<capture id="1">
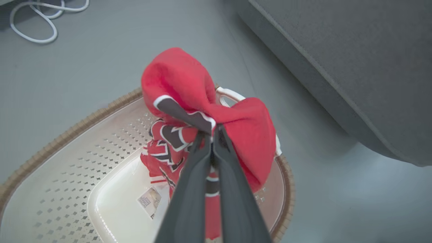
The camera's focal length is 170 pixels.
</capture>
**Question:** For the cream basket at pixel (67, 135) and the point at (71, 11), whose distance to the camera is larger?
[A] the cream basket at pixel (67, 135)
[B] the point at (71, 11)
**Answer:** B

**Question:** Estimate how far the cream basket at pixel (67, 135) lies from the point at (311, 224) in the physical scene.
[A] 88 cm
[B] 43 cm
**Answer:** B

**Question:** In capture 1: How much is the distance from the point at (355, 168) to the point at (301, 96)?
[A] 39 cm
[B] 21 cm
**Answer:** B

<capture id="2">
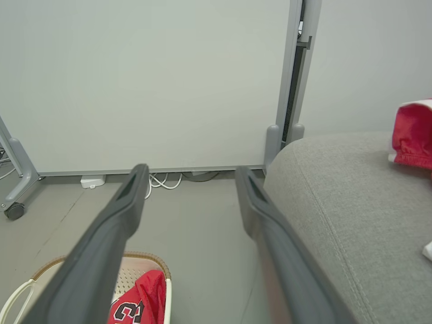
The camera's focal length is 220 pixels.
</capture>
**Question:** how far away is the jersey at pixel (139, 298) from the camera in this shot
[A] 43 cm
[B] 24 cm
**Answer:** A

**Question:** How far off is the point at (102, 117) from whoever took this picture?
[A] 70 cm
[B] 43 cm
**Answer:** A

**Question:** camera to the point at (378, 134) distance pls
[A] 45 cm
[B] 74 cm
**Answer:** A

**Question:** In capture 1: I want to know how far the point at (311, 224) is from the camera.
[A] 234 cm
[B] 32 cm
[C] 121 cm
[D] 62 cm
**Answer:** B

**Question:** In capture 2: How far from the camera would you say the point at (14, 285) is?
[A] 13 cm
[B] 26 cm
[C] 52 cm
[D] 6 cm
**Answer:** C

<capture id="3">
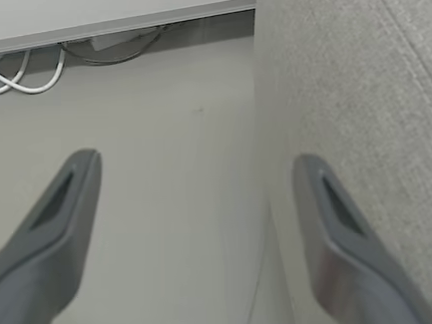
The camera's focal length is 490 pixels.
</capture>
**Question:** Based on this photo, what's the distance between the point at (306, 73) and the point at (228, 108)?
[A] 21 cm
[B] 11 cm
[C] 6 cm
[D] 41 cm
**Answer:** D

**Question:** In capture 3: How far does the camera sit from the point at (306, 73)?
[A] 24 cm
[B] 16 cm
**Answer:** A

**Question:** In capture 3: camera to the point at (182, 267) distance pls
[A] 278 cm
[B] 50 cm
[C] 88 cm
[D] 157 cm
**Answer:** B

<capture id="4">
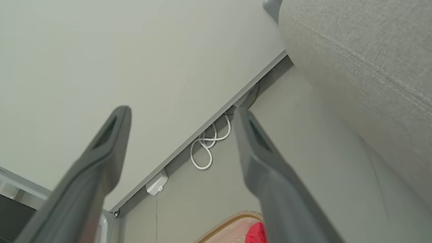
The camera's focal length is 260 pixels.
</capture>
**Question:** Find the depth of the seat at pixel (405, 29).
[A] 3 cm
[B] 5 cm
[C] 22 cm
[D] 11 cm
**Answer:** C

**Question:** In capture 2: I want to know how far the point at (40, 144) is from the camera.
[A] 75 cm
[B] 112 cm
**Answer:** A

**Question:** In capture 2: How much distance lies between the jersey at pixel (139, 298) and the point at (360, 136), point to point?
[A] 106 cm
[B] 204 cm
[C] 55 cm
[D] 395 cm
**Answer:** C

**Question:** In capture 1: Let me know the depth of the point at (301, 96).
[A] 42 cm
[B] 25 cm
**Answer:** A

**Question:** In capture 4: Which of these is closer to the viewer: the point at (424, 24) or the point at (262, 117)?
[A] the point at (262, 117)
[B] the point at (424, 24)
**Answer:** B

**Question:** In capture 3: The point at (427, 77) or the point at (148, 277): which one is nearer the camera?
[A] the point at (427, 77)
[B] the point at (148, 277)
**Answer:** A

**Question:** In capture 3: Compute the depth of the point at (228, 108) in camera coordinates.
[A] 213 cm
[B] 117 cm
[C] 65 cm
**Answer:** C

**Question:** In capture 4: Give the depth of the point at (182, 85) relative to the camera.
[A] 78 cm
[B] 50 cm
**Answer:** A

